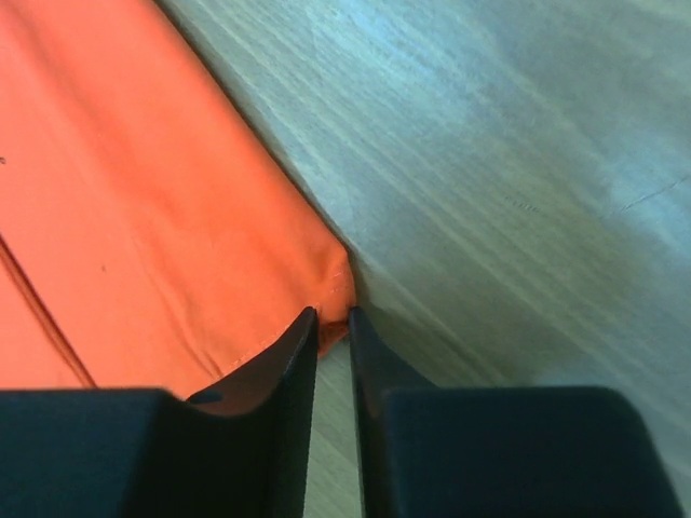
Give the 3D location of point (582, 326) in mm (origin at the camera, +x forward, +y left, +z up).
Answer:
(126, -70, -19)

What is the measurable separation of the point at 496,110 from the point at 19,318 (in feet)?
0.879

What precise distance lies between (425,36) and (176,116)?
0.323 feet

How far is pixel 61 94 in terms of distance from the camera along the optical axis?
0.186m

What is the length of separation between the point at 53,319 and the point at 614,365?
0.262 m

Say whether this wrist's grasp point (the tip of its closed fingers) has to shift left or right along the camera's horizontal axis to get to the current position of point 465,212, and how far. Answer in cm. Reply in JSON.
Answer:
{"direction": "right", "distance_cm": 4.2}

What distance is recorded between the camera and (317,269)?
0.503ft

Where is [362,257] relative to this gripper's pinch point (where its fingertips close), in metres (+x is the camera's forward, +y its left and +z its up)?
(0.001, -0.010, 0.021)

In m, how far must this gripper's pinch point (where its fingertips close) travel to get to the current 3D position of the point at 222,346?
0.057

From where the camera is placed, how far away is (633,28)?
0.106 metres

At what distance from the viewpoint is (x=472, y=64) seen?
12.2 cm

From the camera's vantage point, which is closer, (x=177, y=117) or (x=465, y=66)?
(x=465, y=66)

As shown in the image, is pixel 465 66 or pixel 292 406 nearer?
pixel 292 406

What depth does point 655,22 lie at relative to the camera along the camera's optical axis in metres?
0.104

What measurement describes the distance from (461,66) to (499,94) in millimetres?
14

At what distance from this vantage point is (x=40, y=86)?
7.40 inches

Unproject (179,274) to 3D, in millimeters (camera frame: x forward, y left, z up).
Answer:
(179, 71, -5)

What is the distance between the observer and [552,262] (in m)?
0.126

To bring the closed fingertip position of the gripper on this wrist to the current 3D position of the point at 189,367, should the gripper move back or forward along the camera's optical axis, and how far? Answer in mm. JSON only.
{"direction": "forward", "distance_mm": 38}

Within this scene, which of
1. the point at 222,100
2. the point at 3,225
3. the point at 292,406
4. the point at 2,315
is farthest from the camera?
the point at 2,315

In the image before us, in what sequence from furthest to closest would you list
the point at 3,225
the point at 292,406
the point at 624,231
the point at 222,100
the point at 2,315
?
1. the point at 2,315
2. the point at 3,225
3. the point at 222,100
4. the point at 624,231
5. the point at 292,406

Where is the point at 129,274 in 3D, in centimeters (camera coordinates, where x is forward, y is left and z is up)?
(19.6, 10.1, -0.6)

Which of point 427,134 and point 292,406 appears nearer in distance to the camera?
point 292,406

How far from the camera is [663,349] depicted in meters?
0.119

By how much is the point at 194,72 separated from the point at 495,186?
0.115 meters

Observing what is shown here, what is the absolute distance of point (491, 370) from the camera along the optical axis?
0.140m

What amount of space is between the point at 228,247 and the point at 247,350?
1.68 inches
